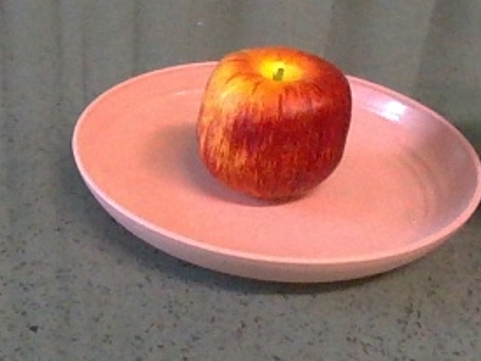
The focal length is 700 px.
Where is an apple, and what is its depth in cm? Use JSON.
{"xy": [277, 102], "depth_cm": 29.9}
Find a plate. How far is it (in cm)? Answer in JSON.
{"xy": [404, 188], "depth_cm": 34.2}
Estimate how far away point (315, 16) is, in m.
0.608
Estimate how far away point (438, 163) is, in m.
0.346
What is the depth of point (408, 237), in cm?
30.5
